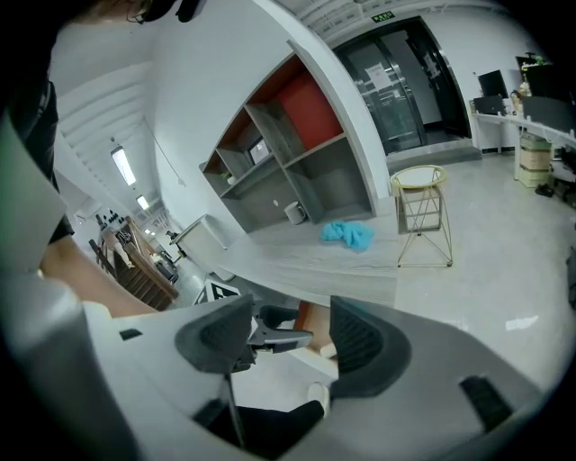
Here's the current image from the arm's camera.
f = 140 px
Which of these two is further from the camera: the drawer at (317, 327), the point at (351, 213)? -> The point at (351, 213)
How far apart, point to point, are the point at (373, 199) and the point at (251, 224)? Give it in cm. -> Approx. 87.7 centimeters
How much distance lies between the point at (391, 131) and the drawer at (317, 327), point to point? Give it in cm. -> Approx. 332.7 centimeters
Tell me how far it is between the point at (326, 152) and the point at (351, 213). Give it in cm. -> Approx. 26.2 centimeters
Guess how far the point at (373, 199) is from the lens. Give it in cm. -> Approx. 39.1 centimeters
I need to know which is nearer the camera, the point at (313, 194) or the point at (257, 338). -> The point at (257, 338)
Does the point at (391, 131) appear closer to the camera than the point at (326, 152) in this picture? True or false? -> False
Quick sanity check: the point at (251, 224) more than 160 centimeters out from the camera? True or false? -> False
